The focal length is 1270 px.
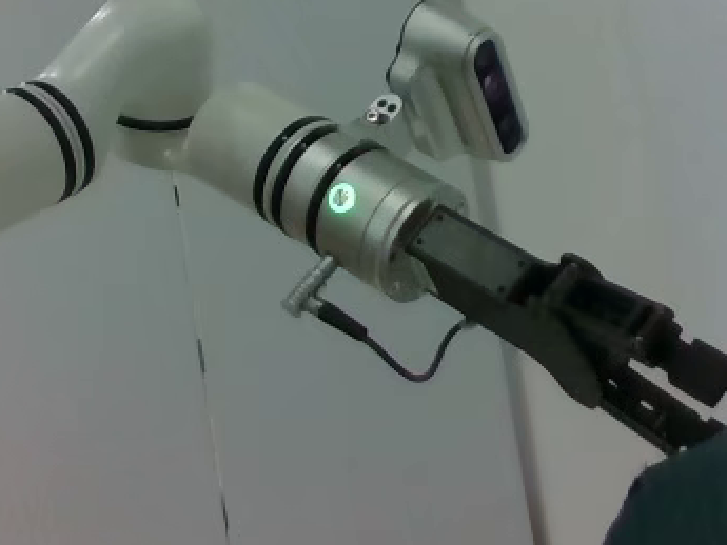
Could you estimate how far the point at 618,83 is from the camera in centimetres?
117.7

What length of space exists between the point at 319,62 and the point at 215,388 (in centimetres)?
43.3

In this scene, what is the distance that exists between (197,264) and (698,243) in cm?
72.0

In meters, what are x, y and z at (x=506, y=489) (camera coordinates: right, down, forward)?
(0.179, 0.271, 1.626)

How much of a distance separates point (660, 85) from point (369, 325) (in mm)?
624

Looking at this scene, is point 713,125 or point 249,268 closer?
point 713,125

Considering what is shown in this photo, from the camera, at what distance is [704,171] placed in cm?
104.6

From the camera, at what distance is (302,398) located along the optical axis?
161.9 cm

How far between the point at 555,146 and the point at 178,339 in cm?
55.4

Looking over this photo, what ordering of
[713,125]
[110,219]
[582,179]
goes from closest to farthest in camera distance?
[713,125], [582,179], [110,219]

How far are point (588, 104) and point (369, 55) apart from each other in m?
0.421

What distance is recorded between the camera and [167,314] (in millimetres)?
1610

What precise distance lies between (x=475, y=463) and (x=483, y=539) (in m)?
0.094

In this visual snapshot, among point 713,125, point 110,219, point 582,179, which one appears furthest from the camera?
point 110,219

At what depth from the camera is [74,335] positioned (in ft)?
5.280

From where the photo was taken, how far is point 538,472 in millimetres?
1618

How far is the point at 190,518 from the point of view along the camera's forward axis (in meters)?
1.620

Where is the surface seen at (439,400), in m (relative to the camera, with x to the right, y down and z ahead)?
(0.095, 0.161, 1.620)

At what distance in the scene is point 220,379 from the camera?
1616mm

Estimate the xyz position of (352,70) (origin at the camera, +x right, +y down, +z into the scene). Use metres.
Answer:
(-0.013, -0.256, 1.597)

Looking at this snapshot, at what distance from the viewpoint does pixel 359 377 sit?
1.618 meters

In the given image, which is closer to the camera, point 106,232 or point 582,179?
point 582,179

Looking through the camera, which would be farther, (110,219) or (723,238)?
(110,219)
